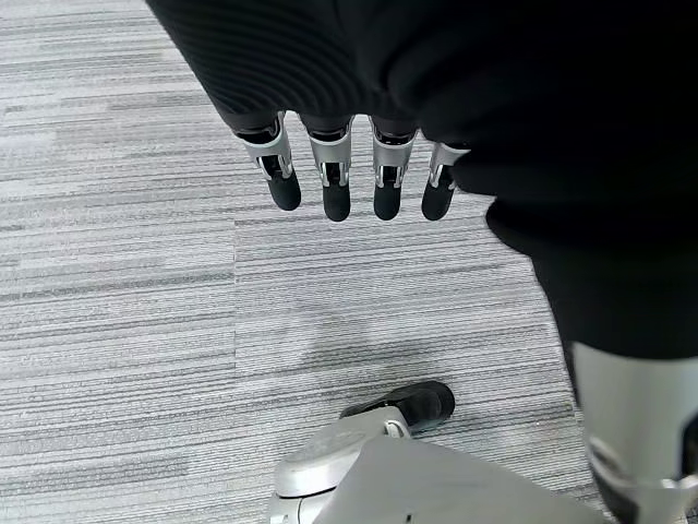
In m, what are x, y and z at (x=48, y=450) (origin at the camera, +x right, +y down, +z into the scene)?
(-0.460, 0.252, 0.506)

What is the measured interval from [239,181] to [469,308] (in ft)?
1.611

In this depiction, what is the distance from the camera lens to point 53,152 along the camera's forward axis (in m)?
0.653

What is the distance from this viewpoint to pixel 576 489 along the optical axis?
1.721 feet

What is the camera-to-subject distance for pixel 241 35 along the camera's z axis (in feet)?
0.221

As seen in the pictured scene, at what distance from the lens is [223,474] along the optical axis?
0.508 m

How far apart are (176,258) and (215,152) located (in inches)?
8.93

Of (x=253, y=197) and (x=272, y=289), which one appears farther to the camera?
(x=253, y=197)

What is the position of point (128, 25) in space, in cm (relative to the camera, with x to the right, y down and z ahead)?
(-51.1, -57.3, 75.8)

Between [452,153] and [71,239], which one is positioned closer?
[452,153]

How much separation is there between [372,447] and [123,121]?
776mm

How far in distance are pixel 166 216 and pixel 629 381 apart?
27.41 inches

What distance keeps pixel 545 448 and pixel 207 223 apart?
68.6 cm

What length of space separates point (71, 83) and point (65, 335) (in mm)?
535

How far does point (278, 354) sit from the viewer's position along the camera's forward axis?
0.562 metres

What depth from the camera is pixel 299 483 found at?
0.289 meters

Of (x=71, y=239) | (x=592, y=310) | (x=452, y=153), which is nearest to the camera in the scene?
(x=592, y=310)

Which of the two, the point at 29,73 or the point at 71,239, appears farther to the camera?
the point at 29,73

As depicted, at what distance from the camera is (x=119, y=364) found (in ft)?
1.791

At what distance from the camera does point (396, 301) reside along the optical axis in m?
0.603

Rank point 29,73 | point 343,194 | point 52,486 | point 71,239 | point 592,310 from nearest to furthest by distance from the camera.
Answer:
point 592,310 < point 343,194 < point 52,486 < point 71,239 < point 29,73

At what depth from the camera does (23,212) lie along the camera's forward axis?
0.612 metres

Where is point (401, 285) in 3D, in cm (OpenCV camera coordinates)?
(8.2, 0.7, 61.4)
